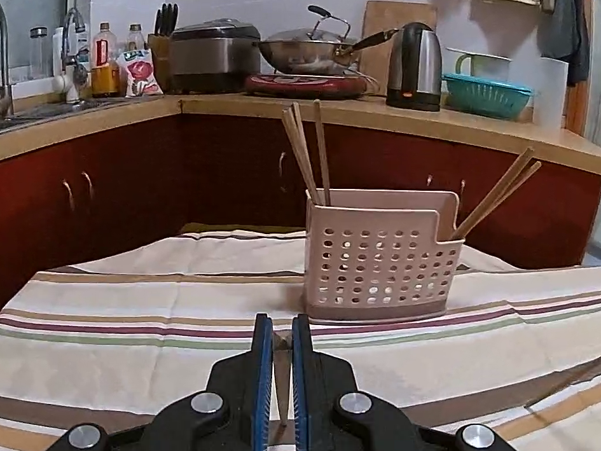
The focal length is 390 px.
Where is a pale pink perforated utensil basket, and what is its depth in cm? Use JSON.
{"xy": [379, 251], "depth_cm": 41.0}
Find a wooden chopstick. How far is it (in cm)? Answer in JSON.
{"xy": [524, 159], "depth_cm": 35.9}
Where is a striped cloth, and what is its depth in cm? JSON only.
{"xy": [107, 340], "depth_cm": 39.9}
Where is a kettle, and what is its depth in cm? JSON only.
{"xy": [414, 67], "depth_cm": 87.5}
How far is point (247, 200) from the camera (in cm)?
106.0
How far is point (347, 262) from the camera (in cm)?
41.7
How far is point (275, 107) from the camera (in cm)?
91.8
